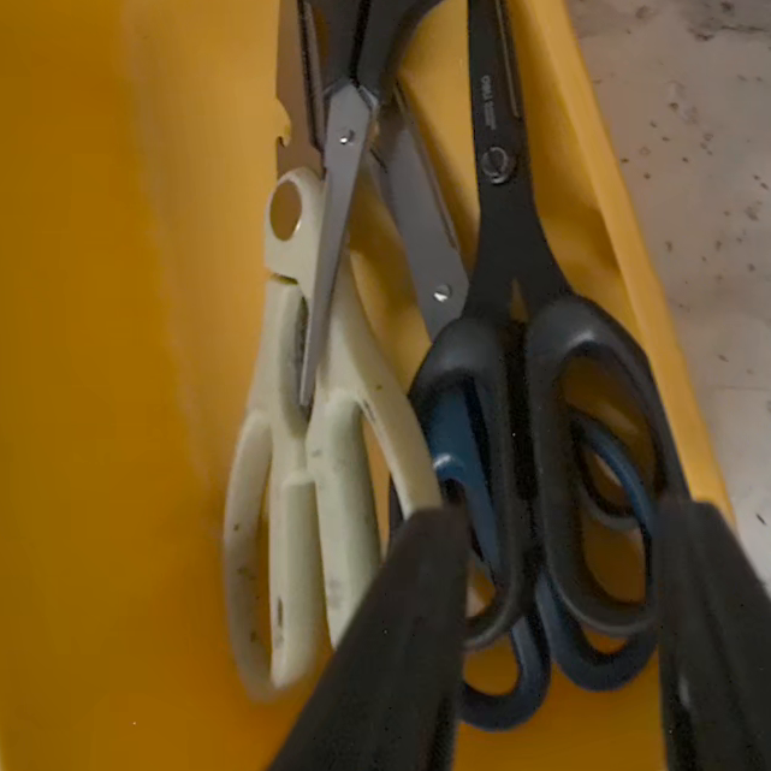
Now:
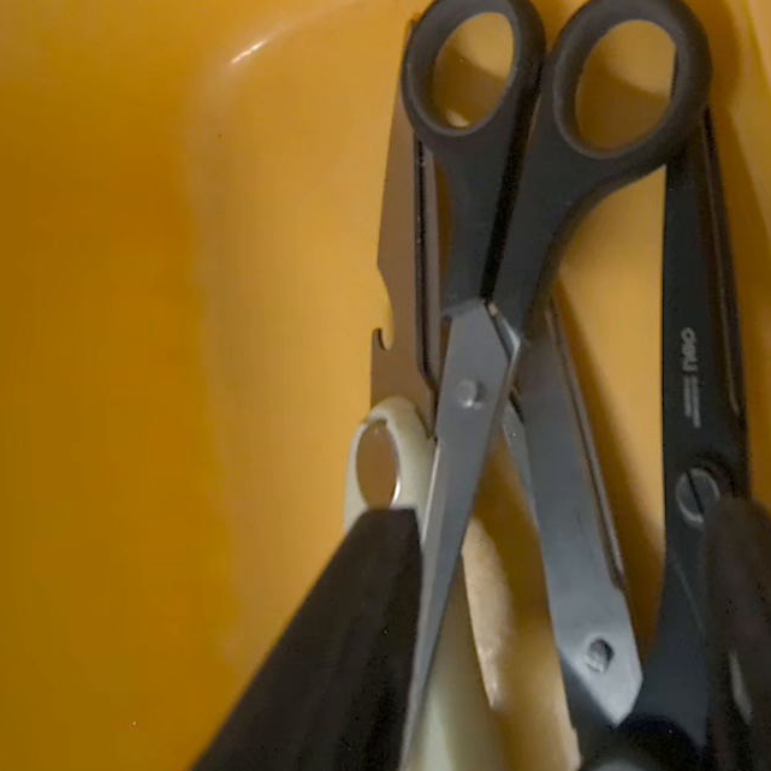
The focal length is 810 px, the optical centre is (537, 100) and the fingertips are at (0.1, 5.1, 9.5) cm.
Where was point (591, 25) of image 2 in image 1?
out of view
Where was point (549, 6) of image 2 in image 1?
out of view
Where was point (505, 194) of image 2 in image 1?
[362, 17]
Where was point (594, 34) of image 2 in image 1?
out of view
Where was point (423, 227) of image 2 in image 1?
[307, 54]
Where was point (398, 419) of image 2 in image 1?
[299, 176]
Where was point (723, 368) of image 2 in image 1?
[508, 92]
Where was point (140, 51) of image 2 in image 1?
out of view
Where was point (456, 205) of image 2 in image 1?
[329, 26]
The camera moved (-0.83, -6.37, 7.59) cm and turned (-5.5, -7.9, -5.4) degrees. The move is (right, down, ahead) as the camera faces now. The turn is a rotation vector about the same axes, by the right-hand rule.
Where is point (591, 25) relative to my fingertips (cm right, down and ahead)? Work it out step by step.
Match in image 1: out of view, so can't triangulate
Estimated depth ≈ 15.6 cm
Right of the camera = (x − centre x) × depth ÷ focal length = (591 − 537) × 15.6 ÷ 810 = 1.0 cm
Down from the camera = (y − centre y) × depth ÷ focal length = (25 − 100) × 15.6 ÷ 810 = -1.4 cm
Offset = (right, down, depth) − fingertips = (1.0, -1.4, 15.6) − (0.1, 5.1, 9.5) = (0.9, -6.5, 6.1) cm
Between the fingers? no
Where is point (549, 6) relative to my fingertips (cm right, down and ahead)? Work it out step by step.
Match in image 1: out of view, so can't triangulate
Estimated depth ≈ 16.6 cm
Right of the camera = (x − centre x) × depth ÷ focal length = (549 − 537) × 16.6 ÷ 810 = 0.2 cm
Down from the camera = (y − centre y) × depth ÷ focal length = (6 − 100) × 16.6 ÷ 810 = -1.9 cm
Offset = (right, down, depth) − fingertips = (0.2, -1.9, 16.6) − (0.1, 5.1, 9.5) = (0.1, -7.0, 7.1) cm
Between the fingers? no
